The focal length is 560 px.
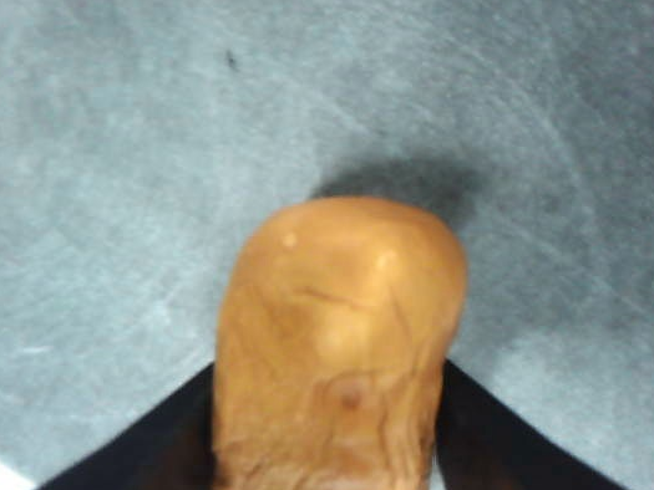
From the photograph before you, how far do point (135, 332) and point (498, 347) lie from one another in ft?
0.311

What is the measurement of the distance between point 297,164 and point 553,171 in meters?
0.058

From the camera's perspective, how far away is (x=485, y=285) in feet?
0.436

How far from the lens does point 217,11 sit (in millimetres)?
128

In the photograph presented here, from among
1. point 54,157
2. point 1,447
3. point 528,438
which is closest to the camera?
point 528,438

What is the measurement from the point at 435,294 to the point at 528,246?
0.144 feet

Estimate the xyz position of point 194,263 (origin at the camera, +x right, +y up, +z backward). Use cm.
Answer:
(-3.4, -0.5, -14.4)

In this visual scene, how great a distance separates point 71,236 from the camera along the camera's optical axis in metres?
0.148

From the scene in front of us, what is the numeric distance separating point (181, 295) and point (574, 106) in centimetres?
10.4

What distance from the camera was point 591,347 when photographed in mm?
132

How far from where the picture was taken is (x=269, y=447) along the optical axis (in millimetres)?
93

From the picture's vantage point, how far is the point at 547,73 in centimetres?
12.0

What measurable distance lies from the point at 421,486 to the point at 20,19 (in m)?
0.138

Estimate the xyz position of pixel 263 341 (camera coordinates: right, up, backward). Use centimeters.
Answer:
(-1.1, -1.6, -9.4)

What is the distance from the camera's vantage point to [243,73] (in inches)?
5.13

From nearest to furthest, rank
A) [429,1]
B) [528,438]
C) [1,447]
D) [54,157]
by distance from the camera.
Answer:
[528,438]
[429,1]
[54,157]
[1,447]

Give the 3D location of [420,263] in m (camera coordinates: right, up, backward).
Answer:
(0.016, -0.003, -0.095)

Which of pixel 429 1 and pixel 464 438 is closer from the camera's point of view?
pixel 464 438

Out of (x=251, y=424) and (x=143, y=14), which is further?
(x=143, y=14)

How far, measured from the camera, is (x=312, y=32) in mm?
126

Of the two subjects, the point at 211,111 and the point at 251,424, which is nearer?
the point at 251,424

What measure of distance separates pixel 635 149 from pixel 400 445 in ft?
0.266

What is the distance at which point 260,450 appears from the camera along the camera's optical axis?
0.094m
